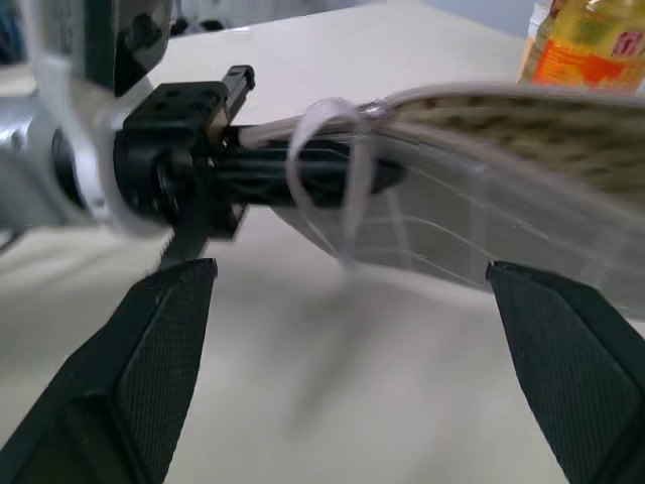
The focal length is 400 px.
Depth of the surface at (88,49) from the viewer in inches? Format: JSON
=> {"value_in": 5.0}
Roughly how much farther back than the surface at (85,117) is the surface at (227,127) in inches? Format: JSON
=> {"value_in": 1.3}
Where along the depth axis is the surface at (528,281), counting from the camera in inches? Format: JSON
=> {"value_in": 3.3}
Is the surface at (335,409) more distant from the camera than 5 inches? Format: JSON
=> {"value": true}
